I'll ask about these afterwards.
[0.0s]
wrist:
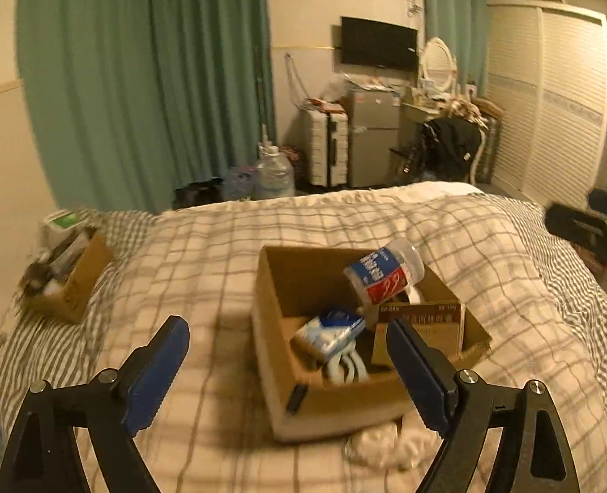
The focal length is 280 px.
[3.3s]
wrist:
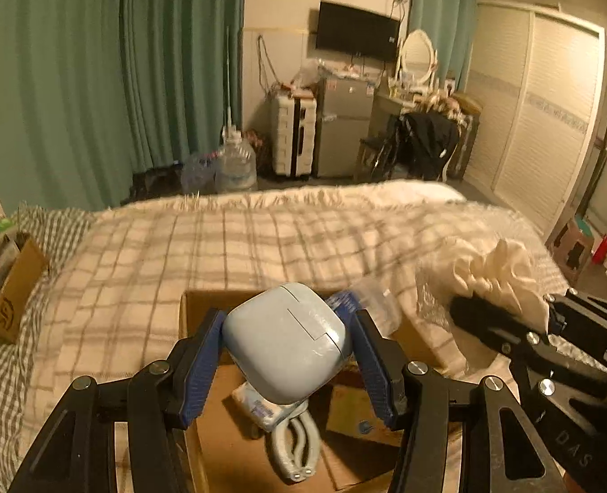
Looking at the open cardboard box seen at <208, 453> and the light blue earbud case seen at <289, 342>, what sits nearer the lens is the light blue earbud case.
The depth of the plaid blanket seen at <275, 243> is 1.5 feet.
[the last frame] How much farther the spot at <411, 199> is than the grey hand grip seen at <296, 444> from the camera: 1.8 feet.
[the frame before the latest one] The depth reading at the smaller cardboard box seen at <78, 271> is 1.3 feet.
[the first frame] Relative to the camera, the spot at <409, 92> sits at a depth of 6.6 feet.
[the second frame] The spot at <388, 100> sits 6.2 feet from the camera.
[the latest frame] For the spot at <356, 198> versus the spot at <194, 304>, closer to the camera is the spot at <194, 304>.
